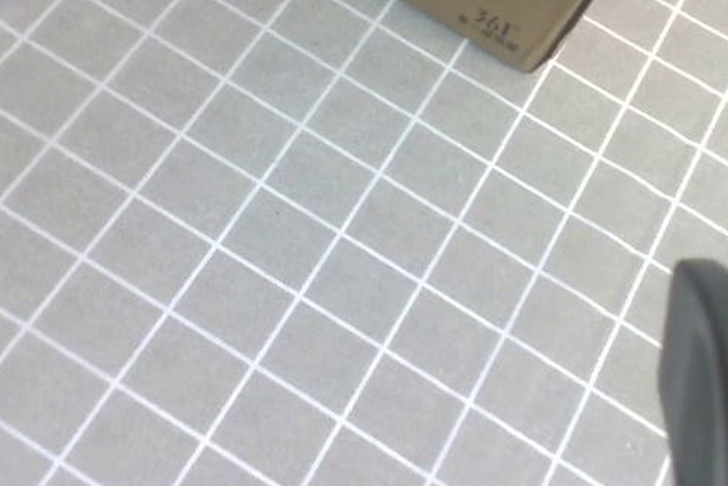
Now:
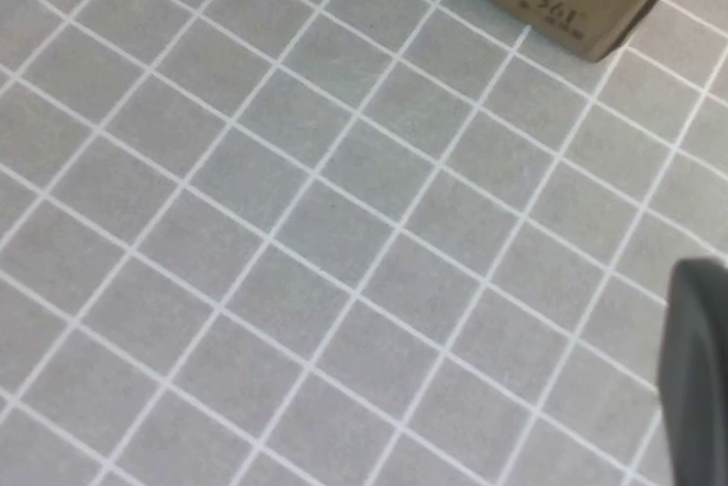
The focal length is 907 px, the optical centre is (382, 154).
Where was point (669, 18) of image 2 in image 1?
[593, 36]
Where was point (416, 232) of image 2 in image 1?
[357, 237]
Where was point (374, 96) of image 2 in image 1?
[317, 109]
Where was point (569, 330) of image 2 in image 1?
[500, 327]
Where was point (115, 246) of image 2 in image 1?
[67, 253]
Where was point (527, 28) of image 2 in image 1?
[464, 42]
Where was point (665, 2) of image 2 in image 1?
[588, 21]
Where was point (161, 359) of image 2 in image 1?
[110, 360]
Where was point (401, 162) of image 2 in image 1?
[343, 171]
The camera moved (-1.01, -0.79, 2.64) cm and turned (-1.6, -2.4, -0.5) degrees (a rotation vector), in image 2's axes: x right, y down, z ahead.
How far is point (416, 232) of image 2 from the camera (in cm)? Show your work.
Same point in image 1: (357, 237)
Lens distortion: small
Corrected for the turn = (357, 237) rotated by (1.6, 2.4, 0.5) degrees = (394, 211)
Disparity in x = 394 - 416 = -22 px
Pixels from centre = 394 - 382 = 12 px
Depth = (focal length · move right - pixels from centre · move ahead) / disparity = (907 · (-1.01) - 12 · 2.64) / (-22) = (-916.07 - 31.68) / (-22) = -947.75 / (-22) = 43.1 cm
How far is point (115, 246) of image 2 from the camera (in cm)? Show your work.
Same point in image 1: (67, 253)
Lens distortion: small
Corrected for the turn = (67, 253) rotated by (1.6, 2.4, 0.5) degrees = (109, 224)
Disparity in y = 224 - 246 = -22 px
Pixels from centre = 224 - 154 = 70 px
Depth = (focal length · move down - pixels from centre · move ahead) / disparity = (907 · (-0.79) - 70 · 2.64) / (-22) = (-716.53 - 184.8) / (-22) = -901.33 / (-22) = 41.0 cm
